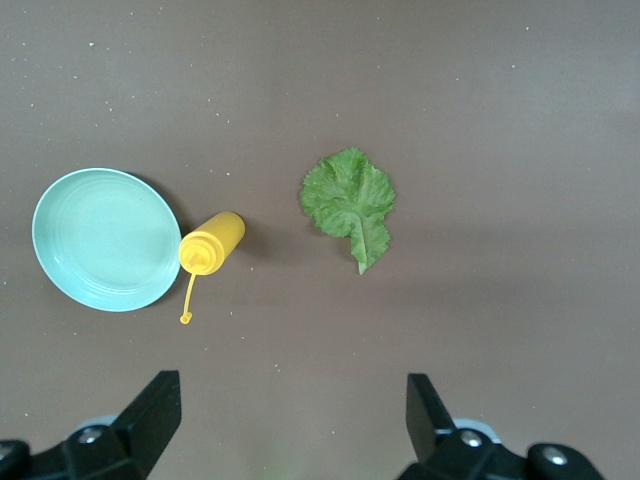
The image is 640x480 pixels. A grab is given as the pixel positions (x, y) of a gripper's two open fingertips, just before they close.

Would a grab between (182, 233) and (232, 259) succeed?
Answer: Yes

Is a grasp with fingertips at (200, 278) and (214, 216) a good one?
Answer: Yes

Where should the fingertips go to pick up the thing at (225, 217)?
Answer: [[183, 225], [229, 270]]

